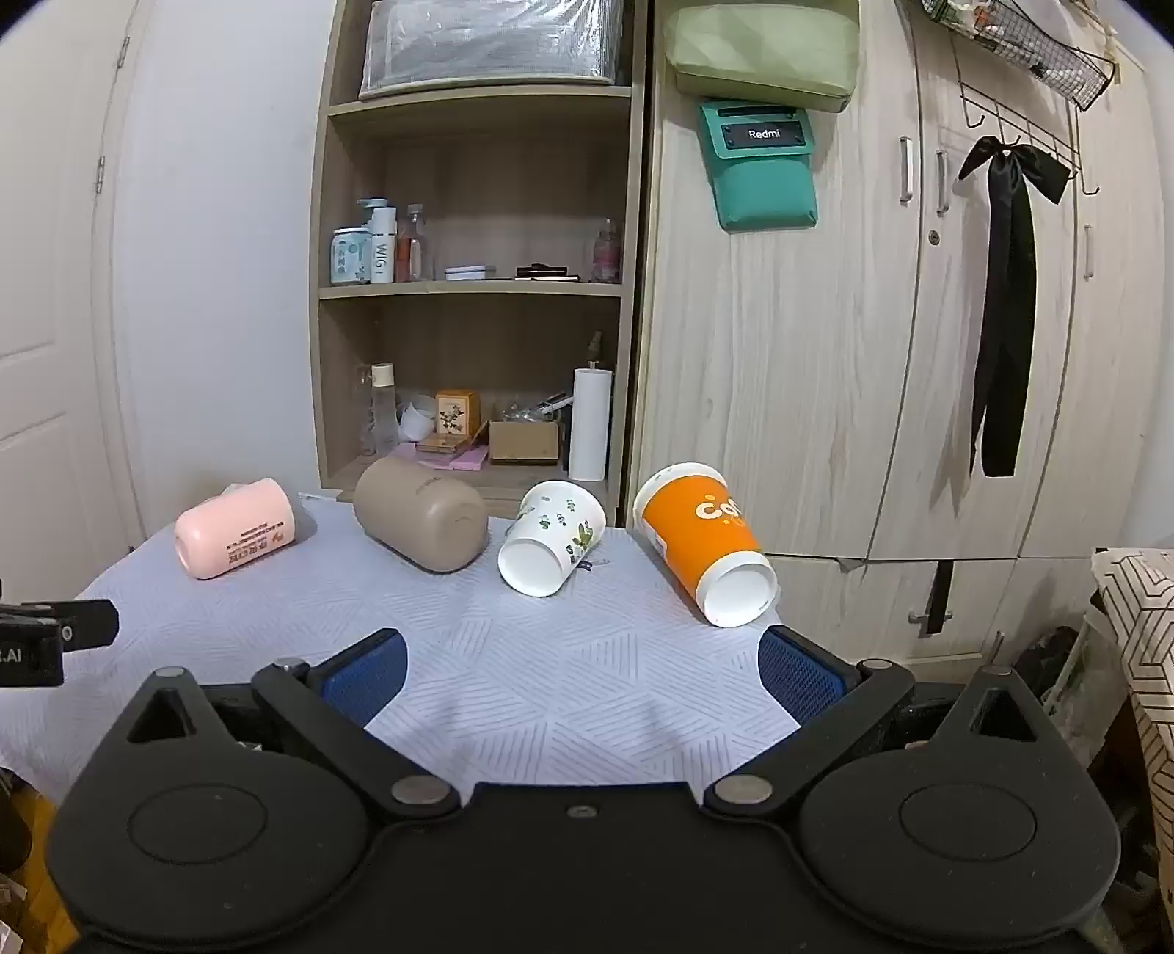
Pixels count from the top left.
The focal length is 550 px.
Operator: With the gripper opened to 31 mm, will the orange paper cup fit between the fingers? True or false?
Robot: false
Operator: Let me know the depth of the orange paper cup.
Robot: 429 mm
